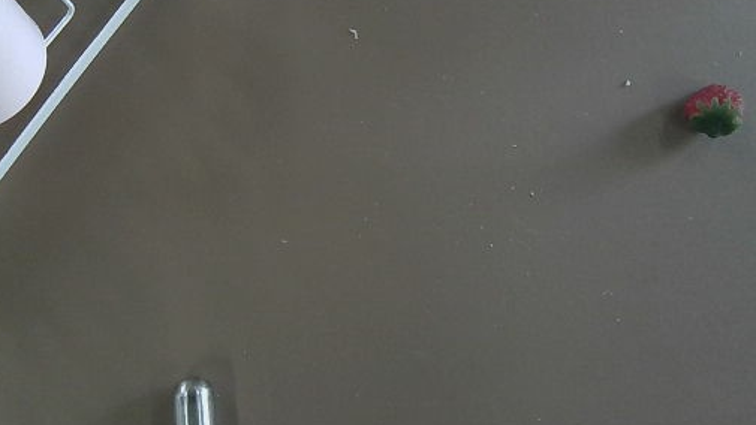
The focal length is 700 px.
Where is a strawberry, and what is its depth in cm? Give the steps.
Pixel: (714, 108)
Edge pixels: (714, 84), (714, 136)
Apparent size = 136 - 84 = 52 px
Real size ≈ 3.2 cm
Depth = focal length * real size / apparent size = 700 * 3.2 / 52 = 43.1 cm
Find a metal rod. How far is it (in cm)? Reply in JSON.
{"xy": [192, 398], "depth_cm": 38.7}
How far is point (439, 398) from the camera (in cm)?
40.8
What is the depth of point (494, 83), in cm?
44.0
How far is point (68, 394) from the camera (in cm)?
39.8
